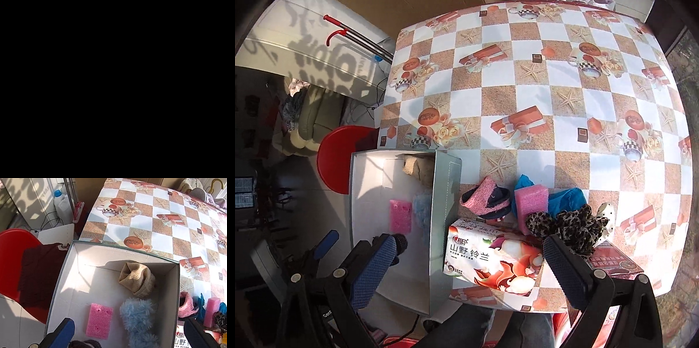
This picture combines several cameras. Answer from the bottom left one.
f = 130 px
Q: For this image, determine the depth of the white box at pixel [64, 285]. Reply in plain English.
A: The white box at pixel [64, 285] has a depth from the camera of 214 mm.
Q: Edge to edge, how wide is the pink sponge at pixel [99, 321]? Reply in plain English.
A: The width across the pink sponge at pixel [99, 321] works out to 47 mm.
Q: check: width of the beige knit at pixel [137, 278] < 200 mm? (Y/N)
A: Y
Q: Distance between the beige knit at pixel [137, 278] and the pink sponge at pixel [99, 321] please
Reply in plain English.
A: The estimated distance from the pink sponge at pixel [99, 321] to the beige knit at pixel [137, 278] is 115 mm.
